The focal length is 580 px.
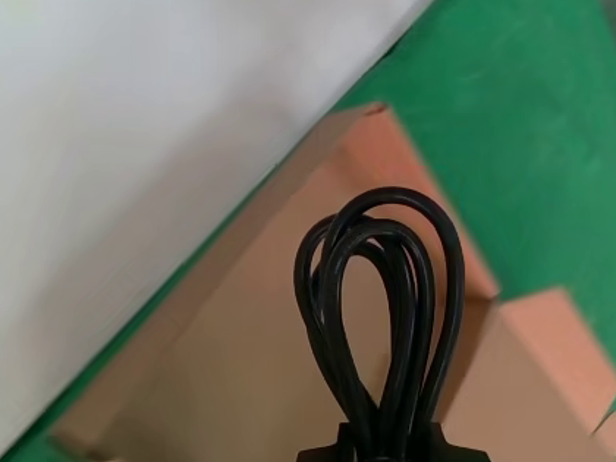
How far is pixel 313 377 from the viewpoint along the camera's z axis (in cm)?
36.7

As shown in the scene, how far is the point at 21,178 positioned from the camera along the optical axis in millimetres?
283

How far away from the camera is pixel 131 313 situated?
31.1cm

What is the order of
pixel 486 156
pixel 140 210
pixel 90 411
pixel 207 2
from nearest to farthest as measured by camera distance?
pixel 90 411
pixel 140 210
pixel 207 2
pixel 486 156

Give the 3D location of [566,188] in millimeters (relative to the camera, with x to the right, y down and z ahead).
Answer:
(271, -45, 577)

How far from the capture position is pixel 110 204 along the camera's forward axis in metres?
0.308

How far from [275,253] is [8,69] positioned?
164 mm

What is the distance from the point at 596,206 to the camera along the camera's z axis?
24.24 inches

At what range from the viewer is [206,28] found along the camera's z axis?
1.139ft

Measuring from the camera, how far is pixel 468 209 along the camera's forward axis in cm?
46.9

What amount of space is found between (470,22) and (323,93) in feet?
0.569

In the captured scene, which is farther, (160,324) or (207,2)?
(207,2)

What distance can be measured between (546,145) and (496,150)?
9.1 centimetres

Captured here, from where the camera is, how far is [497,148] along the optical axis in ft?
1.641

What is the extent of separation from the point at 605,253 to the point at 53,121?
57.3 cm

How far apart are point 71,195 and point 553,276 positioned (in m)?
0.446

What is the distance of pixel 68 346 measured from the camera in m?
0.291

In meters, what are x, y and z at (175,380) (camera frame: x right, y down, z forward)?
(-0.069, 0.079, 0.310)

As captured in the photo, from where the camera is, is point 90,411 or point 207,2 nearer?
point 90,411

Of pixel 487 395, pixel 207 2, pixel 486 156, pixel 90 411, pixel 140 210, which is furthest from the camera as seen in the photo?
pixel 486 156

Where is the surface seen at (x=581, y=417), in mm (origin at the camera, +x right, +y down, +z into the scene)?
(219, 150, 435)

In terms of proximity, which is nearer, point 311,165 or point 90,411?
point 90,411

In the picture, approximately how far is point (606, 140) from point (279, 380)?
50.6cm
